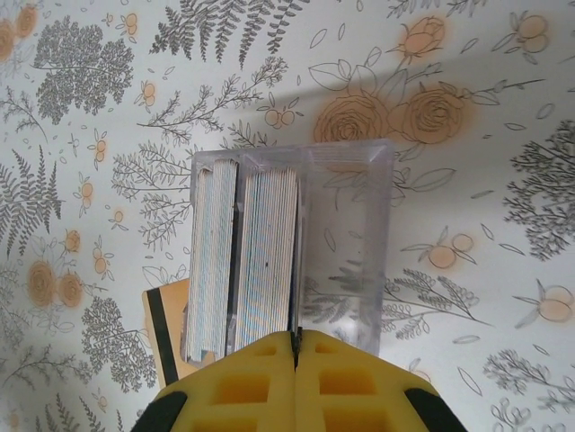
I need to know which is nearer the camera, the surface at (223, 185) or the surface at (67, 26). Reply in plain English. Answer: That would be the surface at (223, 185).
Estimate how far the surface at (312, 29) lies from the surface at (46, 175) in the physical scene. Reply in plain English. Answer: It comes to 10.1 in.
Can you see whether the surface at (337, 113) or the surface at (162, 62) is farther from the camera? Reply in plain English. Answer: The more distant is the surface at (162, 62).
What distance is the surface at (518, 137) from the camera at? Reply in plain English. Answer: 6.0 in from the camera.
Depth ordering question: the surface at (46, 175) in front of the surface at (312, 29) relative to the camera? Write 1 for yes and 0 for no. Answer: 0
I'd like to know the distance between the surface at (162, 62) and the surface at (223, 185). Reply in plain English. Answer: 6.4 in or so.
